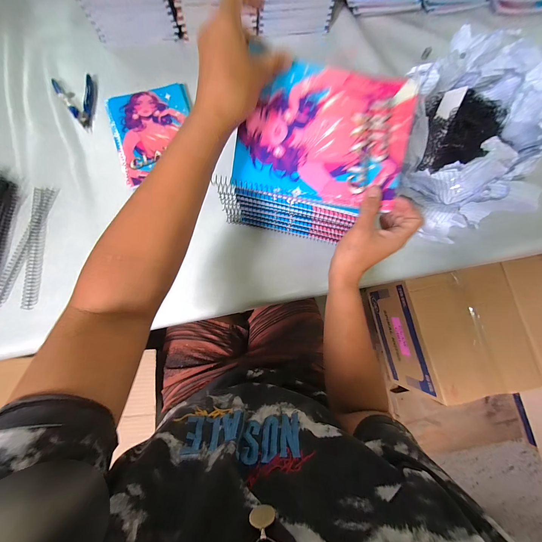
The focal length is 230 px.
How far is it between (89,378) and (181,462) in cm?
10.3

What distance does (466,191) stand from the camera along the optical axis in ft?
1.291

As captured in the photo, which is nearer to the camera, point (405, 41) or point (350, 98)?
point (350, 98)

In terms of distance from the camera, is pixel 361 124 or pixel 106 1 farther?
pixel 106 1

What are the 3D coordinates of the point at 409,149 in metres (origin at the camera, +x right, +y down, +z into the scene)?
(0.243, -0.213, 0.409)

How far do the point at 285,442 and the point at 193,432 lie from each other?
0.295ft

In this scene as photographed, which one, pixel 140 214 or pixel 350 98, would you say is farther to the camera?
pixel 350 98

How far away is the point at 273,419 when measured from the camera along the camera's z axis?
0.252 meters

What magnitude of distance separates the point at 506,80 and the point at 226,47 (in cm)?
56.2

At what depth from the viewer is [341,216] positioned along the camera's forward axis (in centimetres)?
33.1

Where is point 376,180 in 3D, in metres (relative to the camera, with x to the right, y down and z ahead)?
(0.127, -0.109, 0.280)

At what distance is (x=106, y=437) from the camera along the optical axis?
0.173 metres

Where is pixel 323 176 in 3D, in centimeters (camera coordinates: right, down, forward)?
(6.4, -11.6, 28.7)

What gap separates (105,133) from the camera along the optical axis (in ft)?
1.530

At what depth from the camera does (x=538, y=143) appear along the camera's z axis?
13.83 inches

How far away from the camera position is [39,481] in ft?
0.435

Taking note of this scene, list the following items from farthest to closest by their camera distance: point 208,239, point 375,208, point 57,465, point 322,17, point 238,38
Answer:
1. point 322,17
2. point 208,239
3. point 375,208
4. point 238,38
5. point 57,465

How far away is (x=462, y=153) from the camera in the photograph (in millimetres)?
404

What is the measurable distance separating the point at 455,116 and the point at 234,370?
60.7 cm

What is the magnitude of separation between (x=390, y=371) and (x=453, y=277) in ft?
1.533

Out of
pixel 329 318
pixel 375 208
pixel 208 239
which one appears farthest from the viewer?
pixel 208 239

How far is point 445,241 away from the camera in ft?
1.368

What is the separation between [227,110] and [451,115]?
16.97 inches
